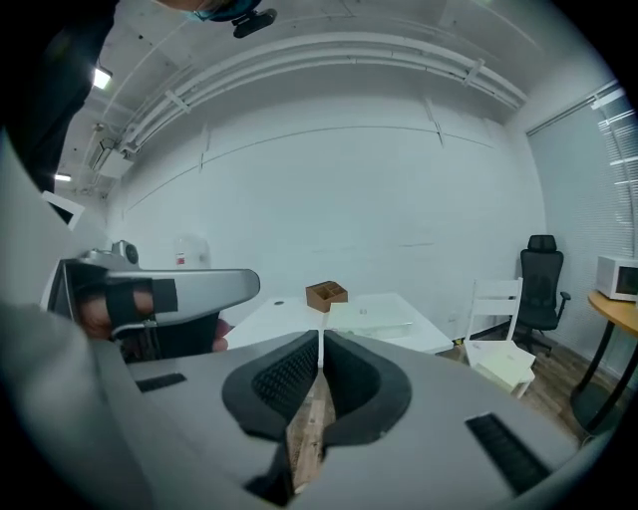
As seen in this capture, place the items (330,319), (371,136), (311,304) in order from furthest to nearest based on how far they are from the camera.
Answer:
1. (371,136)
2. (311,304)
3. (330,319)

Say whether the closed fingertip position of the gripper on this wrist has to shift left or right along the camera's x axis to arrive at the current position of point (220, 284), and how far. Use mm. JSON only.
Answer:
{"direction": "left", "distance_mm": 51}

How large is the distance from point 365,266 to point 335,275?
0.247m

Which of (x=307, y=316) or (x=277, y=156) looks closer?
(x=307, y=316)

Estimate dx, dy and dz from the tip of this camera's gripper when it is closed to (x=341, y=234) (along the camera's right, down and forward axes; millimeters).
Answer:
(163, -212, 1050)

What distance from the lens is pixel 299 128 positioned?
1115 millimetres

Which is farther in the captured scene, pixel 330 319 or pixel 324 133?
pixel 324 133

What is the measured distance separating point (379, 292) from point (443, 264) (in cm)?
60.9

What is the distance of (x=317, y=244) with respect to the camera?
3.886ft

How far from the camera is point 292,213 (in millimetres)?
1186

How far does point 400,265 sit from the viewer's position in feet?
3.678

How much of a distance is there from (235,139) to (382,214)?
5.233 feet

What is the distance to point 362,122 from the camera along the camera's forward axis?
1.050 m

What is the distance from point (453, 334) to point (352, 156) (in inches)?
74.43

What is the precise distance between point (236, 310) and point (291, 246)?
86.4 centimetres

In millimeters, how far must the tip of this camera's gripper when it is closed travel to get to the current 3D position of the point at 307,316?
694

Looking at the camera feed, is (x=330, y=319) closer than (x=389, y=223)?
Yes

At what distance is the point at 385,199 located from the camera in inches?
43.06

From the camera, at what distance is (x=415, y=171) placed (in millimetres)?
1040

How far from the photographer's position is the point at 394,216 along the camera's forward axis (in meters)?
1.096

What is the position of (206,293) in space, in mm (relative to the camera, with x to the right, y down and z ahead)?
(-63, 21, 70)

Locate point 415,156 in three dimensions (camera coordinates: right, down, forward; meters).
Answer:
(0.797, -0.836, 1.026)

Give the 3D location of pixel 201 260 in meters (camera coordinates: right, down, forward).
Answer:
(-1.184, 0.054, 1.265)

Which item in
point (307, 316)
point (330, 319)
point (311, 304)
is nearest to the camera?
point (330, 319)

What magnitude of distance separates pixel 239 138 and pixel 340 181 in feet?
3.721

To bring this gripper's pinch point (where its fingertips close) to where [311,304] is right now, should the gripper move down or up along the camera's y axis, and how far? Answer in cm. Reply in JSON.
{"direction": "down", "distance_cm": 23.1}

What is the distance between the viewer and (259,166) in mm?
1182
